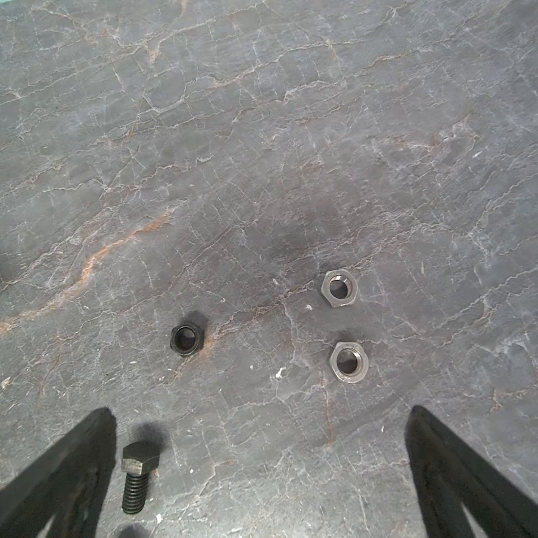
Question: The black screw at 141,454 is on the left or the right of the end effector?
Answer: Left.

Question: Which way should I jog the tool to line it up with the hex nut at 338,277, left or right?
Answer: Right.

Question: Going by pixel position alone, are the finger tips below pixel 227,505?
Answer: No.

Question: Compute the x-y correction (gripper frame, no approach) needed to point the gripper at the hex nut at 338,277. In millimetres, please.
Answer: 57 millimetres to the right; 20 millimetres down.

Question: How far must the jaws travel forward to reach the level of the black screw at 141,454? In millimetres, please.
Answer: 54 millimetres.

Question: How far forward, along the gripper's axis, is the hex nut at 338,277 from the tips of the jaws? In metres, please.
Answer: 0.123 metres.

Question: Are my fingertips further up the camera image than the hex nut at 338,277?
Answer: No.

